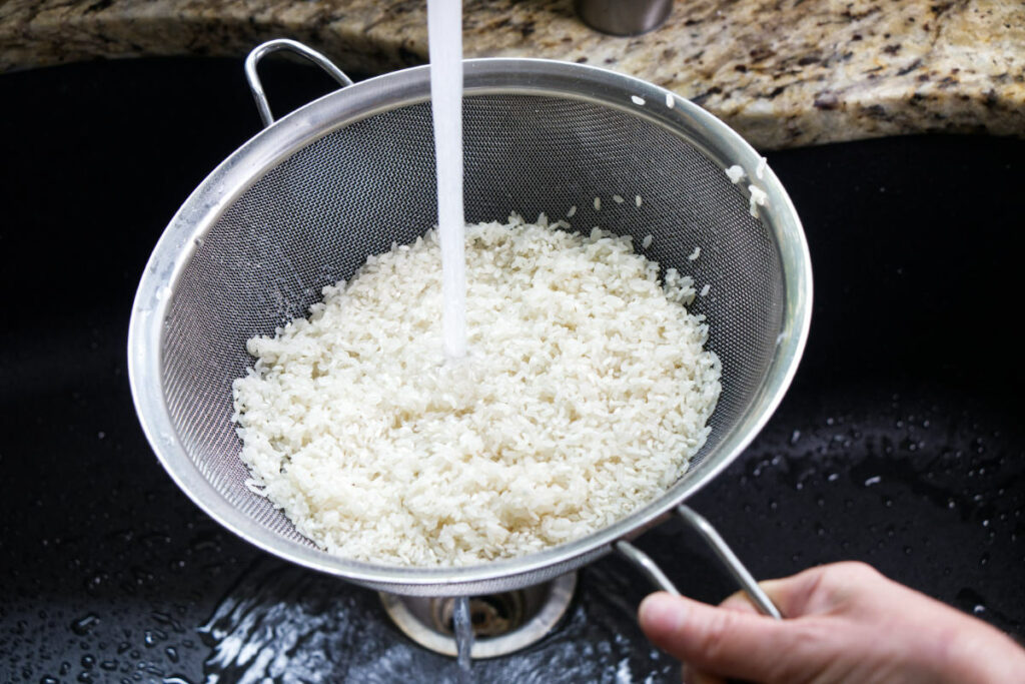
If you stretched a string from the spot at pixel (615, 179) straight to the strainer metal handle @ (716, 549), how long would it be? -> approximately 208mm
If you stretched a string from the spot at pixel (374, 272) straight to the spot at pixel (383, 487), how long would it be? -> approximately 120mm
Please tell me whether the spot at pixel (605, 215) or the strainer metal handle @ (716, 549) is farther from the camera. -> the spot at pixel (605, 215)
